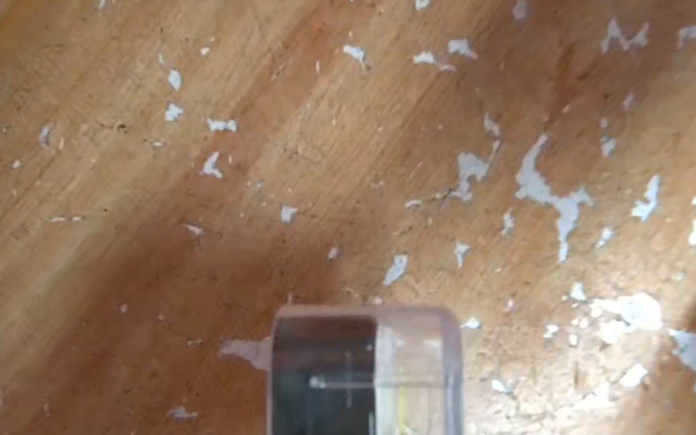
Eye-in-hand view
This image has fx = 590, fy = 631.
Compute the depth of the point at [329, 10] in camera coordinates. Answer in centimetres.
Estimated at 17.1 cm.
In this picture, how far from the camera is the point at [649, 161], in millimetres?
It's 181 mm away.
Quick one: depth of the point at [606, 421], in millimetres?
I'd say 173 mm.
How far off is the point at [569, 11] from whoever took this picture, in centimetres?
About 18.1 cm.
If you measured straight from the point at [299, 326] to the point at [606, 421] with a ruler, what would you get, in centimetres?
My estimate is 12.9 cm.
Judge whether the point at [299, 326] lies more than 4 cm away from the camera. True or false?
true
